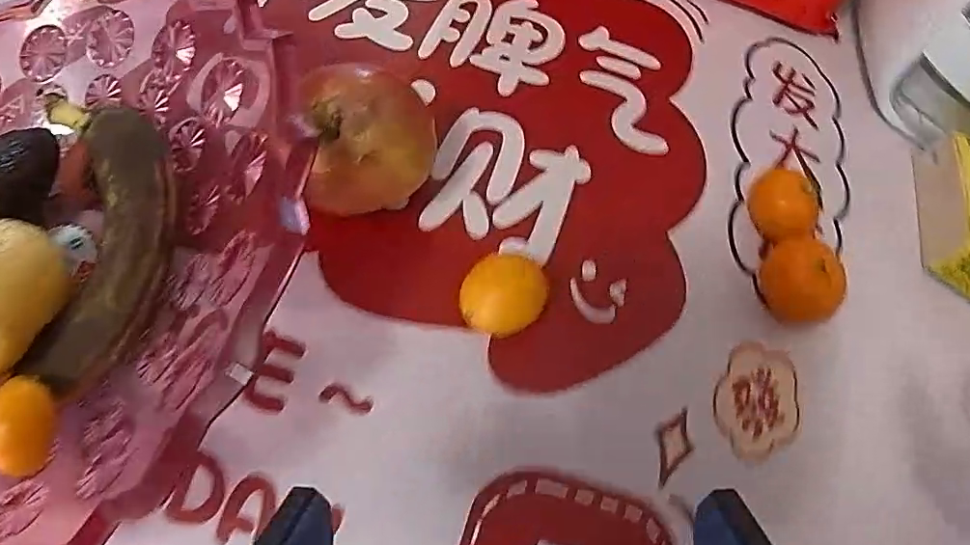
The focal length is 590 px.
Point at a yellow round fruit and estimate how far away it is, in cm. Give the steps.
Location: (507, 289)
Opposite edges: (463, 281), (544, 308)
Span in pixels = √((544 - 463)² + (308 - 281)²) = 85 px
Actual span ≈ 3.3 cm
Distance from the camera = focal length × actual span / span in pixels = 590 × 3.3 / 85 = 22.9 cm
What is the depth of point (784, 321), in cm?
27.9
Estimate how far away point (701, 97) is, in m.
0.314
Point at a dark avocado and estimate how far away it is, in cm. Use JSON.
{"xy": [13, 163], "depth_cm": 18.4}
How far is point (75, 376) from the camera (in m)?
0.181
